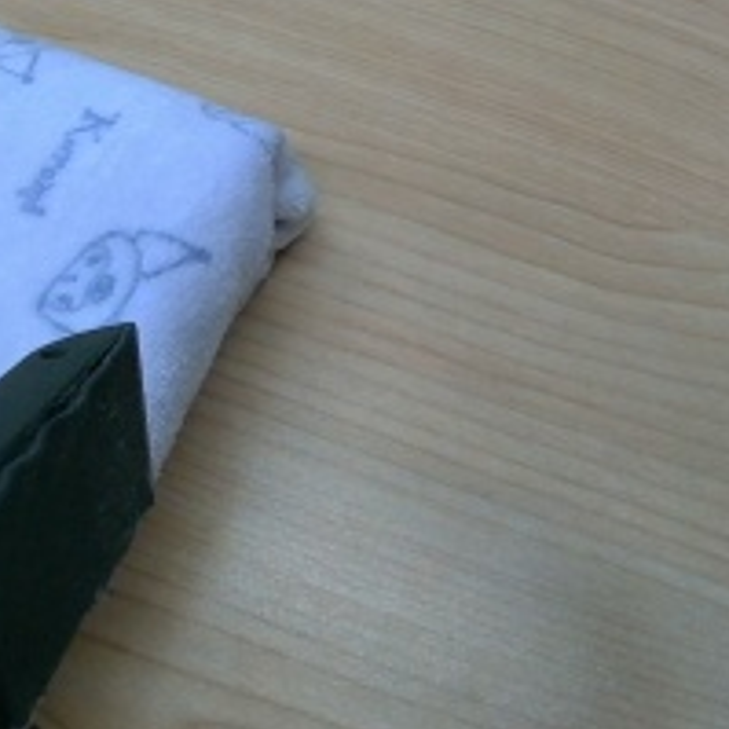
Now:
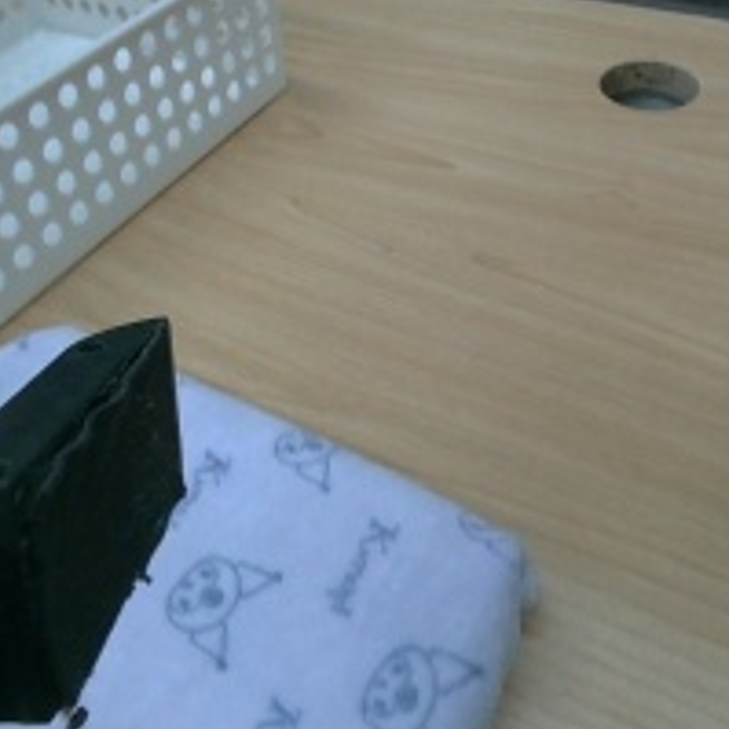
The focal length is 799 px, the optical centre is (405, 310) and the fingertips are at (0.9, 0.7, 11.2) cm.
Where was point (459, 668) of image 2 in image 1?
[173, 249]
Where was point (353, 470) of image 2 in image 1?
[69, 63]
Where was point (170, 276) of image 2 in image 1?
out of view
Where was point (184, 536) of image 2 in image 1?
out of view
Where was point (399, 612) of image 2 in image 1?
[104, 200]
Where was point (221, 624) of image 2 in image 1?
out of view
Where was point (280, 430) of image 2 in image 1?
out of view
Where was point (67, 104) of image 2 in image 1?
out of view
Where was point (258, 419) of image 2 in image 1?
out of view
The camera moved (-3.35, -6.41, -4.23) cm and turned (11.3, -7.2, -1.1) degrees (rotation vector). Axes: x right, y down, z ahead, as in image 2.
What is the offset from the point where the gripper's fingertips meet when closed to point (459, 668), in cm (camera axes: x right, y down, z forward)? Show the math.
Same point in image 1: (173, 249)
Lens distortion: small
Without the rotation = (173, 249) rotated by (-11.3, 7.2, 1.1) degrees = (278, 403)
Shift in y = 403 - 668 = -265 px
Pixels from centre = 403 - 310 = 93 px
Depth = (focal length * move down - pixels from centre * move ahead) / shift = (799 * (-6.41) - 93 * (-4.23)) / (-265) = (-5121.59 - (-393.39)) / (-265) = -4728.2 / (-265) = 17.8 cm
Right of the camera = (x - centre x) * depth / focal length = (459 - 405) * 17.8 / 799 = 1.2 cm
Down from the camera = (y - centre y) * depth / focal length = (668 - 310) * 17.8 / 799 = 8.0 cm
Offset = (right, down, depth) - fingertips = (1.2, 8.0, 17.8) - (0.9, 0.7, 11.2) = (0.3, 7.3, 6.6) cm
Would the fingertips close on that exact spot? no
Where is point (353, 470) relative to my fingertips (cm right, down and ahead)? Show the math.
Same point in image 1: (69, 63)
Lens distortion: small
Without the rotation = (69, 63) rotated by (-11.3, 7.2, 1.1) degrees = (195, 230)
Shift in y = 230 - 470 = -240 px
Pixels from centre = 230 - 310 = -80 px
Depth = (focal length * move down - pixels from centre * move ahead) / shift = (799 * (-6.41) - (-80) * (-4.23)) / (-240) = (-5121.59 - 338.4) / (-240) = -5459.99 / (-240) = 22.7 cm
Right of the camera = (x - centre x) * depth / focal length = (353 - 405) * 22.7 / 799 = -1.5 cm
Down from the camera = (y - centre y) * depth / focal length = (470 - 310) * 22.7 / 799 = 4.5 cm
Offset = (right, down, depth) - fingertips = (-1.5, 4.5, 22.7) - (0.9, 0.7, 11.2) = (-2.4, 3.8, 11.5) cm
Would the fingertips close on that exact spot? no
